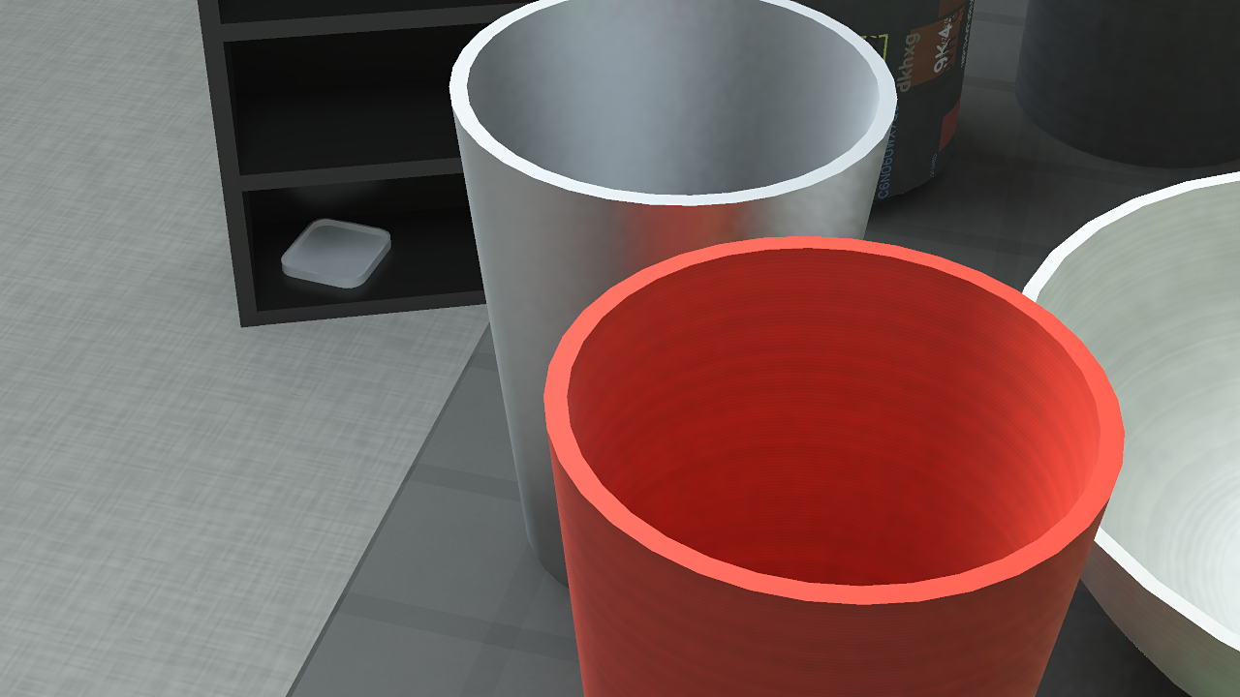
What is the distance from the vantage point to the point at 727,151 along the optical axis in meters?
0.374

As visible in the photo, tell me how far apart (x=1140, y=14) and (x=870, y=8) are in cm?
8.2

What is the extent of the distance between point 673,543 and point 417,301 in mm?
1693

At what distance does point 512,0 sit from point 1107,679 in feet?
4.689

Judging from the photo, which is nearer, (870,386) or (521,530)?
(870,386)

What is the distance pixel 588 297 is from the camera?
0.318 m

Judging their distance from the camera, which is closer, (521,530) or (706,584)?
(706,584)

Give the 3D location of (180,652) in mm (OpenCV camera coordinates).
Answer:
(-355, 246, 1537)

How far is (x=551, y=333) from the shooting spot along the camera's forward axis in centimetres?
32.9

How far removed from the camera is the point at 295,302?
6.194 feet

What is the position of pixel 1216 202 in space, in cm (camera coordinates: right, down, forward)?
(12.6, -3.1, 40.2)

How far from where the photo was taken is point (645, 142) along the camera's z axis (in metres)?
0.376

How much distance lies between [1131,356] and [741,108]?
100mm

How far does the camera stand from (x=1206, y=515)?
0.391 meters

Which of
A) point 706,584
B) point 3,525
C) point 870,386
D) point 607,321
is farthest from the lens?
point 3,525

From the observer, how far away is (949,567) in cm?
28.9

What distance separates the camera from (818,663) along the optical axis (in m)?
0.225

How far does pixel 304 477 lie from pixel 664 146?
137.2cm

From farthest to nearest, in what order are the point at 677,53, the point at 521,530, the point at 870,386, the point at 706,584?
the point at 521,530 > the point at 677,53 > the point at 870,386 > the point at 706,584

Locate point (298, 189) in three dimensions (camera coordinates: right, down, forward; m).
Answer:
(-0.335, -0.166, 1.980)

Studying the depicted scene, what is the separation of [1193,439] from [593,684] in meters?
0.190

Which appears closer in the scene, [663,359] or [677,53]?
[663,359]

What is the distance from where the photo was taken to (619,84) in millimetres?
368
